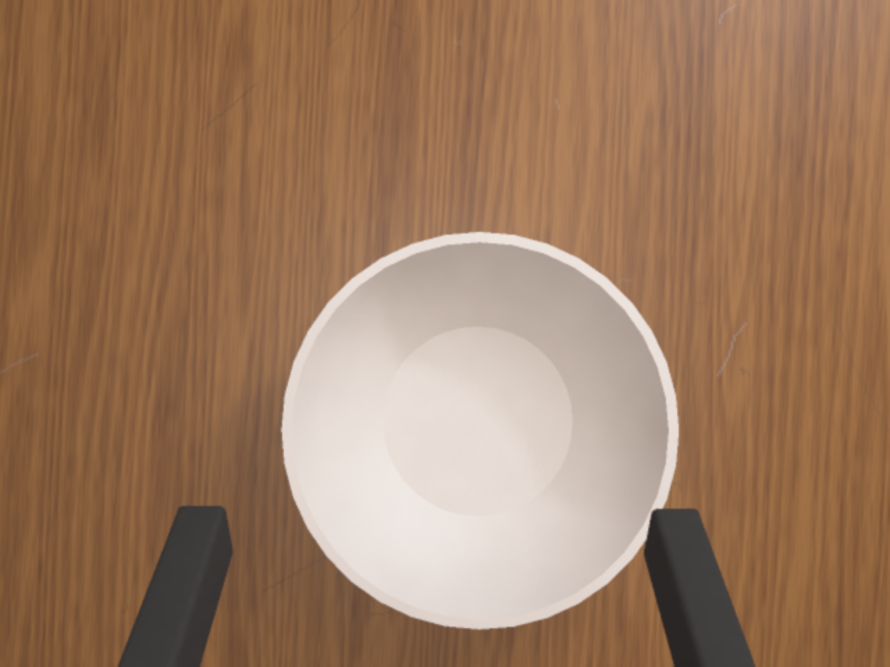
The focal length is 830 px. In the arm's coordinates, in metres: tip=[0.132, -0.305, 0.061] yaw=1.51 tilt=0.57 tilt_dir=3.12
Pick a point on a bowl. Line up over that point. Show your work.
Bowl: pixel (480, 430)
Going straight down, the gripper lands at: (449, 432)
Gap right in the image ≈ 0.010 m
Gap up in the image ≈ 0.001 m
Image right, in the arm's axes = (cos(yaw), sin(yaw)) = (cos(1.51), sin(1.51)) = (0.061, 0.998)
Image up, in the arm's axes = (-sin(yaw), cos(yaw)) = (-0.998, 0.061)
Move = gap right × image right + gap up × image up = 0.010 × (0.061, 0.998) + 0.001 × (-0.998, 0.061) = (0.000, 0.010) m
New position = tip + move = (0.132, -0.305) + (0.000, 0.010) = (0.132, -0.295) m
Distance to move = √(0.000² + 0.010²) = 0.010 m
Lined up already (within 0.02 m)? 0.010 < 0.02, so yes
